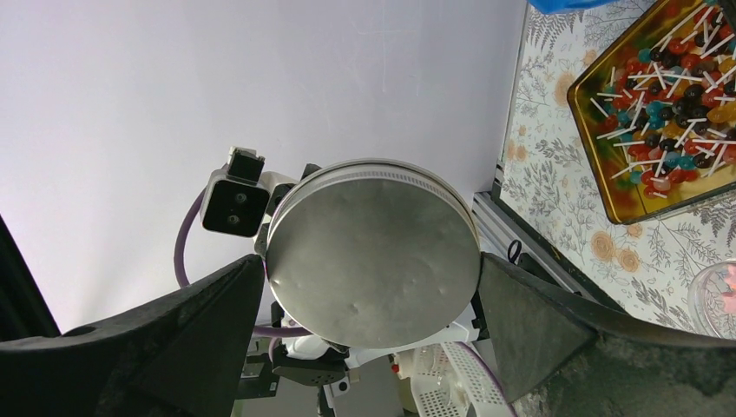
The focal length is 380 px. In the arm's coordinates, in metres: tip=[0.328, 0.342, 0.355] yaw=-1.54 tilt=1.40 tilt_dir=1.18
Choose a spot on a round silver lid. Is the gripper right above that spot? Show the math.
Round silver lid: pixel (374, 252)
Spot straight below the gripper: (369, 258)
Error right in the image ≈ 0.008 m
Error up in the image ≈ 0.008 m
Image right, in the arm's axes = (cos(yaw), sin(yaw)) = (cos(-1.54), sin(-1.54)) = (0.031, -1.000)
Image up, in the arm's axes = (-sin(yaw), cos(yaw)) = (1.000, 0.031)
Move = error right × image right + error up × image up = 0.008 × (0.031, -1.000) + 0.008 × (1.000, 0.031) = (0.008, -0.008) m
New position = tip + move = (0.328, 0.342) + (0.008, -0.008) = (0.336, 0.334) m
Distance to move = √(0.008² + (-0.008)²) = 0.011 m
Lined up (within 0.02 m)? 0.011 < 0.02, so yes
